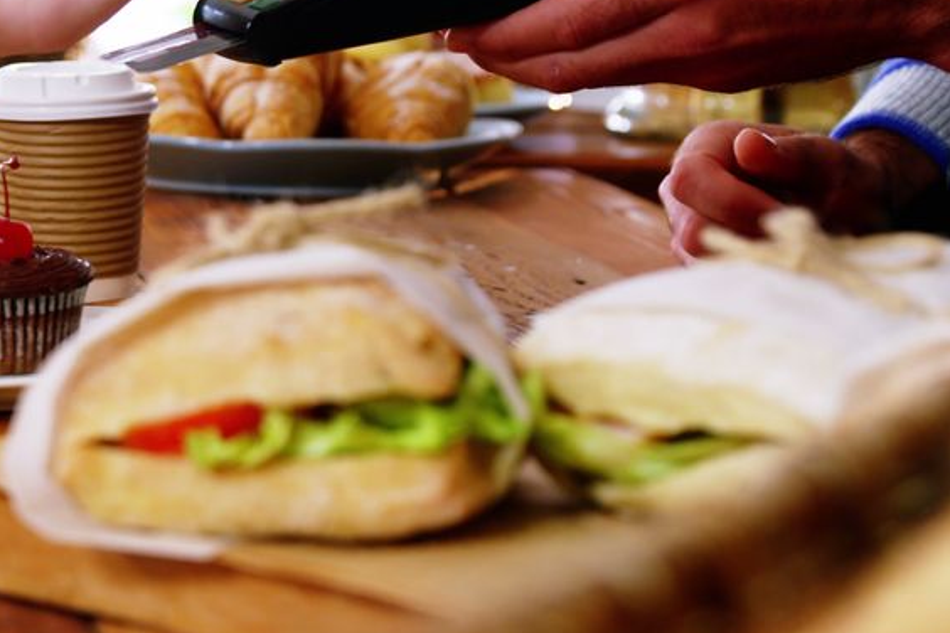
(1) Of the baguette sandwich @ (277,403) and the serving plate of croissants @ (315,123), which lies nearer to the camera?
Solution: the baguette sandwich
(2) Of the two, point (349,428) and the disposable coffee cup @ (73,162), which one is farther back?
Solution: the disposable coffee cup @ (73,162)
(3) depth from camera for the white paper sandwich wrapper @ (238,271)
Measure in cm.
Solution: 74.7 cm
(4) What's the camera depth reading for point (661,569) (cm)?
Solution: 54.5 cm
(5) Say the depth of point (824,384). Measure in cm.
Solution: 70.8 cm
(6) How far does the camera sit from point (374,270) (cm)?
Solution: 74.1 cm
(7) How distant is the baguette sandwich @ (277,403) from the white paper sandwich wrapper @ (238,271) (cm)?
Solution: 3.9 cm
